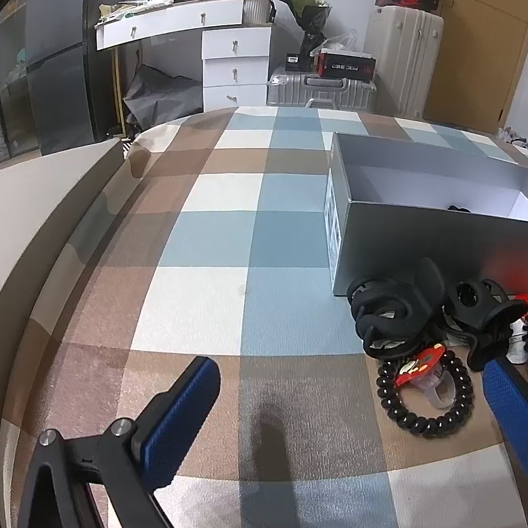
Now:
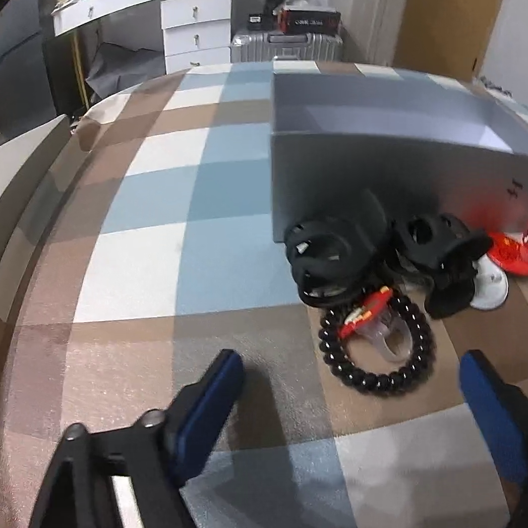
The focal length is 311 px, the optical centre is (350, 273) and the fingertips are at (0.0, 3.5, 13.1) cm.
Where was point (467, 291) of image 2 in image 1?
[503, 348]
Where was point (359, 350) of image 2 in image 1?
[411, 397]
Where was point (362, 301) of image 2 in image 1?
[416, 355]
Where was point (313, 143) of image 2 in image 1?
[381, 213]
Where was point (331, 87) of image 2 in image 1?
[386, 152]
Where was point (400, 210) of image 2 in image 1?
[450, 275]
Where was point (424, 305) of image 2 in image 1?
[467, 360]
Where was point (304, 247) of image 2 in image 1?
[367, 305]
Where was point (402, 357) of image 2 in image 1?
[447, 404]
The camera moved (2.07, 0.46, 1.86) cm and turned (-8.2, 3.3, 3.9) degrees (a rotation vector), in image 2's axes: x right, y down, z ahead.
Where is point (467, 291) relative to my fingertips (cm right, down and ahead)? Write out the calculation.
Match in image 1: (503, 348)
Lens distortion: too large to triangulate
Estimated depth: about 14.6 cm
Right of the camera: about 5.7 cm
Down from the camera: about 0.9 cm
From the fingertips = (right, down, depth) - fingertips = (5.7, 0.9, 14.6) - (0.0, 3.5, 13.1) = (5.7, -2.6, 1.5) cm
Between the fingers? no
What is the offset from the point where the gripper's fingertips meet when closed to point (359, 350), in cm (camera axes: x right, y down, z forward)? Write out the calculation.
Match in image 1: (411, 397)
Lens distortion: too large to triangulate
Estimated depth: about 13.3 cm
Right of the camera = (x - centre x) * depth / focal length = (359 - 350) * 13.3 / 311 = 0.4 cm
Down from the camera = (y - centre y) * depth / focal length = (350 - 273) * 13.3 / 311 = 3.3 cm
From the fingertips = (right, down, depth) - fingertips = (0.4, 3.3, 13.3) - (0.0, 3.5, 13.1) = (0.4, -0.2, 0.2) cm
Between the fingers? yes
